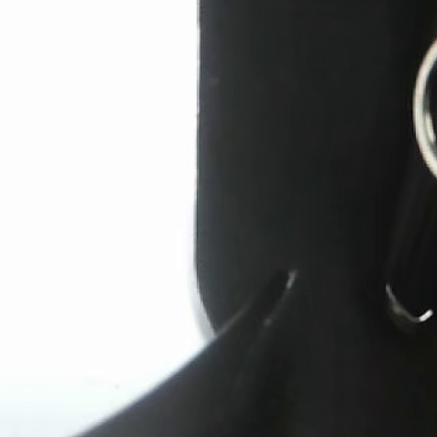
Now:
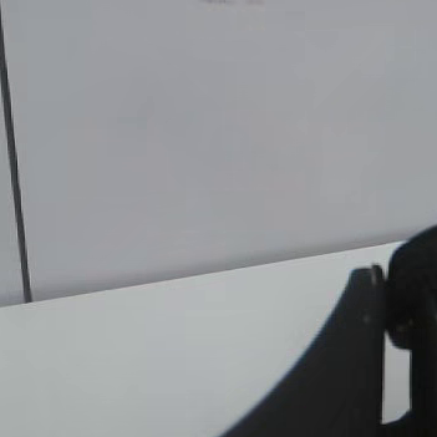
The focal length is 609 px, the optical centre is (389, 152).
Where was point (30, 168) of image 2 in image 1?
out of view
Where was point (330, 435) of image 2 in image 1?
on the gripper
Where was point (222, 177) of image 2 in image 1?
out of view
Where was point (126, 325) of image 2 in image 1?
out of view
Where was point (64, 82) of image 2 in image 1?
out of view
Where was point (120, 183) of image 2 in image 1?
out of view
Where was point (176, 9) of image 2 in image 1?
out of view
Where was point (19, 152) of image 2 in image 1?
out of view
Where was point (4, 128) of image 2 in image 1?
out of view
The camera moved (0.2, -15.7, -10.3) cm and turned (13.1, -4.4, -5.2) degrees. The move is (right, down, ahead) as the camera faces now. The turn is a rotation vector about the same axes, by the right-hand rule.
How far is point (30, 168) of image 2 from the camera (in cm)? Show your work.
Same point in image 1: out of view, so can't triangulate
Depth by eye ~ 43.2 cm
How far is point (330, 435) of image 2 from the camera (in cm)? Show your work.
Same point in image 1: it moves with the camera, so can't triangulate
Depth by eye ~ 6.7 cm
